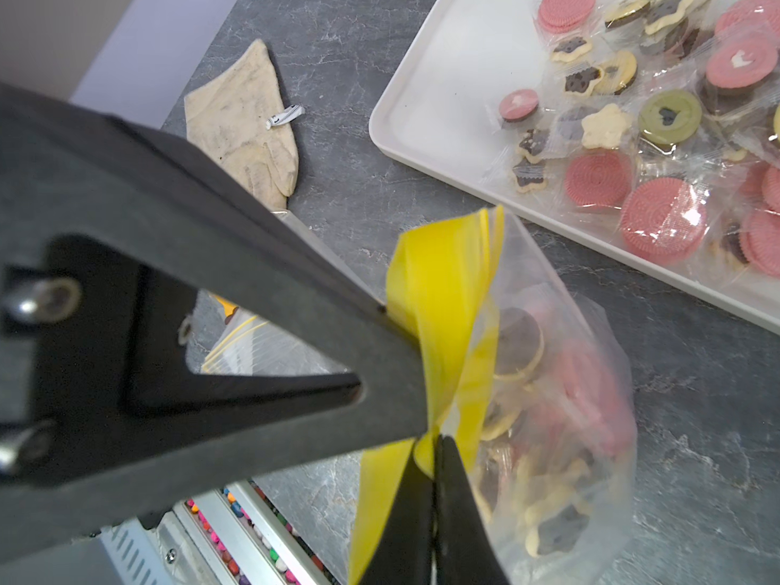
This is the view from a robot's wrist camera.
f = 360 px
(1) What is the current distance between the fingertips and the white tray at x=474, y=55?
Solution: 321 millimeters
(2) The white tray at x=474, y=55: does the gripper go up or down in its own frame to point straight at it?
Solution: up
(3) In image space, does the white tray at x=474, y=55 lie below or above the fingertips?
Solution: above
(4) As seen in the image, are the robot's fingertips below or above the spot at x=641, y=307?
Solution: below
